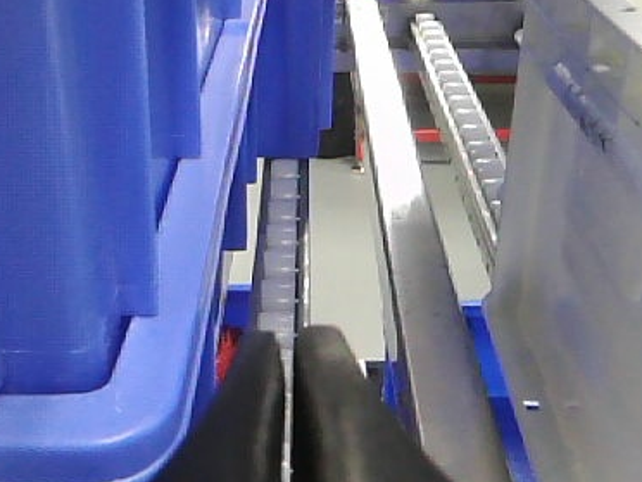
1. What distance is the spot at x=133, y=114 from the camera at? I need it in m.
~0.197 metres.
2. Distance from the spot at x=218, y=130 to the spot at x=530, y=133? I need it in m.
~0.154 metres.
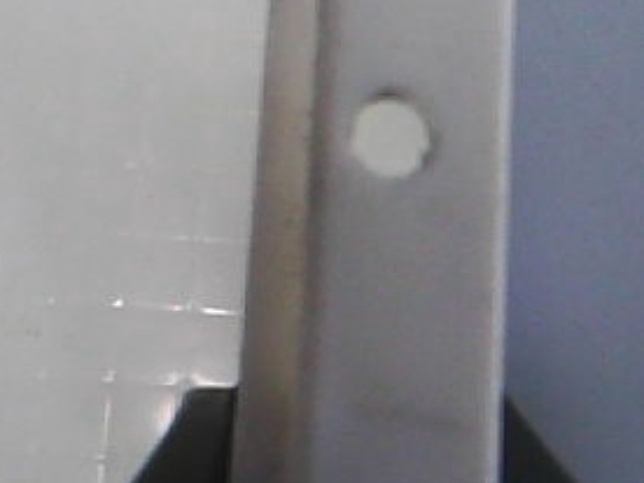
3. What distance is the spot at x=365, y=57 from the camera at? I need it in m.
~0.078 metres.
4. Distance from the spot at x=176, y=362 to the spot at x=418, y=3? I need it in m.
~0.290 metres.
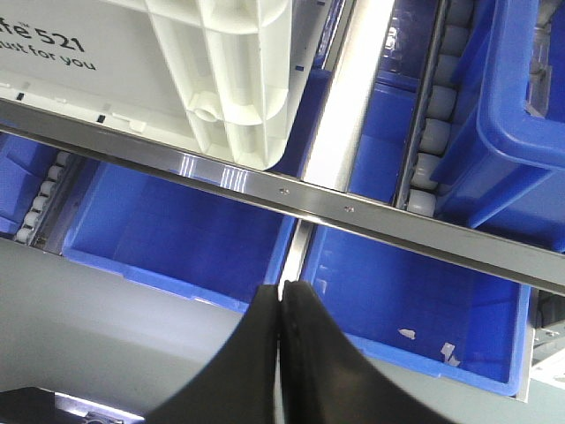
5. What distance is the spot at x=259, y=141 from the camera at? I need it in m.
~0.318 metres.
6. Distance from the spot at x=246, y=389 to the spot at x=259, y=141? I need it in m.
~0.256 metres.
